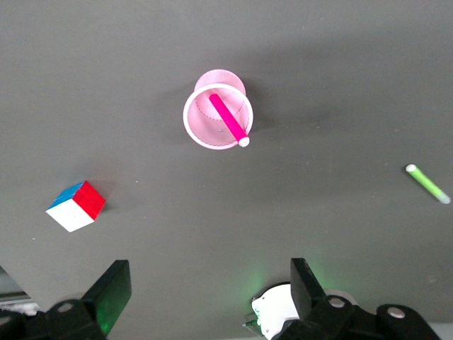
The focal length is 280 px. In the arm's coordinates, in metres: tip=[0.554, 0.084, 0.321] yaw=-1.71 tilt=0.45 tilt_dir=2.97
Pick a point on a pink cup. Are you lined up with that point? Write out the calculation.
Pink cup: at (207, 127)
Where the gripper would land: (224, 108)
Gap right in the image: about -0.024 m
Gap up in the image: about -0.013 m
Image right, in the arm's axes = (cos(yaw), sin(yaw)) = (cos(-1.71), sin(-1.71)) = (-0.139, -0.990)
Image up, in the arm's axes = (-sin(yaw), cos(yaw)) = (0.990, -0.139)
Move = gap right * image right + gap up * image up = -0.024 * (-0.139, -0.990) + (-0.013) * (0.990, -0.139) = (-0.010, 0.026) m
Goal = tip + move = (0.554, 0.084) + (-0.010, 0.026) = (0.544, 0.110) m
Length of the move = sqrt((-0.010)^2 + 0.026^2) = 0.028 m
Lined up (within 0.02 m)? 0.028 >= 0.02, so no
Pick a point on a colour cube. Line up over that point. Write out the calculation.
Colour cube: at (76, 208)
Where the gripper would land: (224, 108)
Gap right in the image: about -0.264 m
Gap up in the image: about -0.157 m
Image right, in the arm's axes = (cos(yaw), sin(yaw)) = (cos(-1.71), sin(-1.71)) = (-0.139, -0.990)
Image up, in the arm's axes = (-sin(yaw), cos(yaw)) = (0.990, -0.139)
Move = gap right * image right + gap up * image up = -0.264 * (-0.139, -0.990) + (-0.157) * (0.990, -0.139) = (-0.119, 0.283) m
Goal = tip + move = (0.554, 0.084) + (-0.119, 0.283) = (0.435, 0.367) m
Length of the move = sqrt((-0.119)^2 + 0.283^2) = 0.307 m
Lined up before moving (within 0.02 m)? 0.307 >= 0.02, so no
